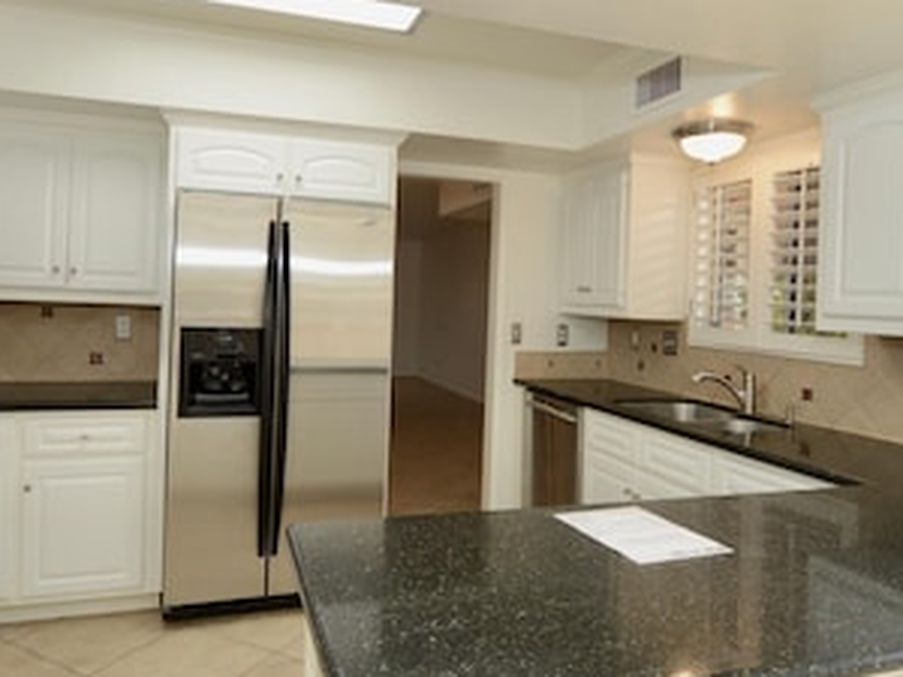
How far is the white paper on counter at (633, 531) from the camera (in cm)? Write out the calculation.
Edges: (555, 516), (731, 552)
Physical span ≈ 36.0 cm
Span in pixels = √((731 - 555)² + (552 - 516)²) = 180 px
Focal length ≈ 680 px
Distance = focal length · physical span / span in pixels = 680 · 36.0 / 180 = 136.0 cm
